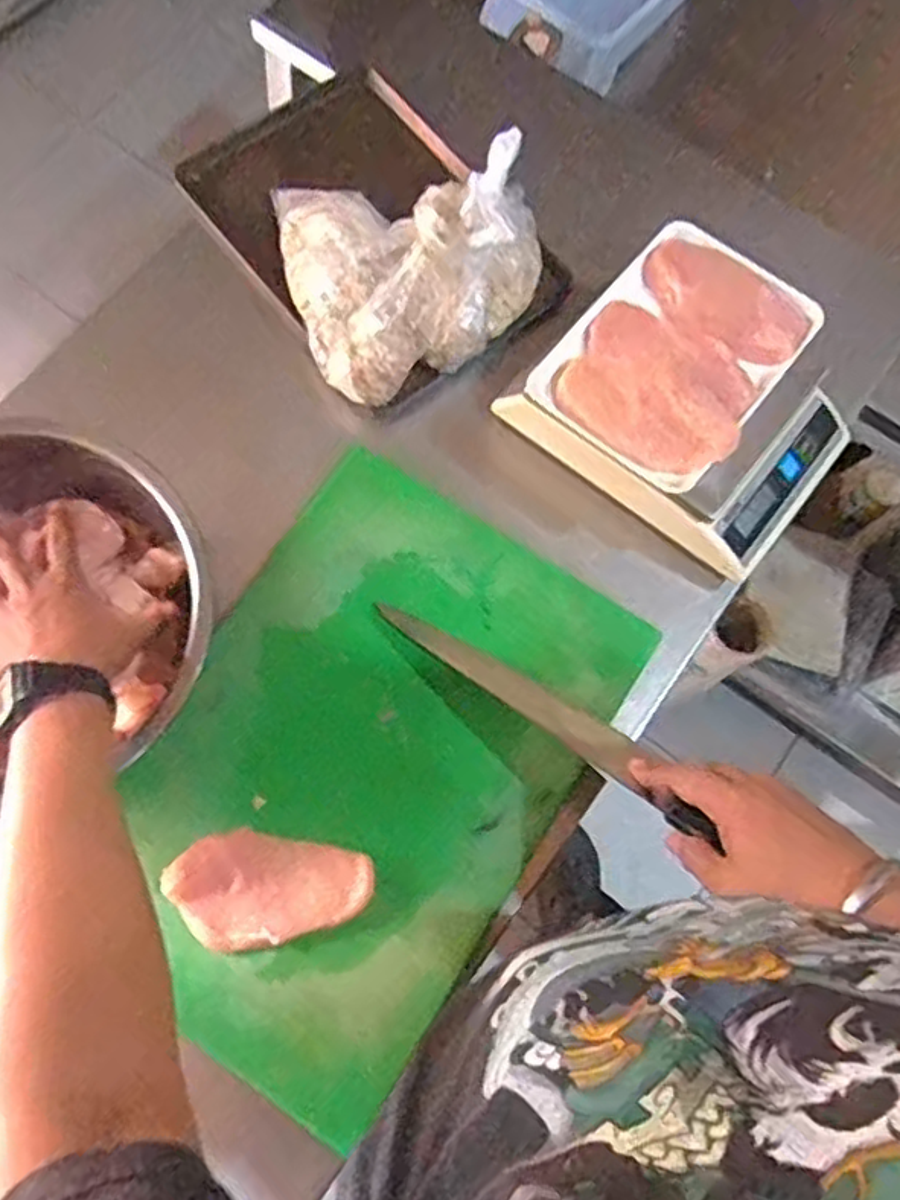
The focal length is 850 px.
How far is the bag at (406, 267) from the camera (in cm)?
70.7
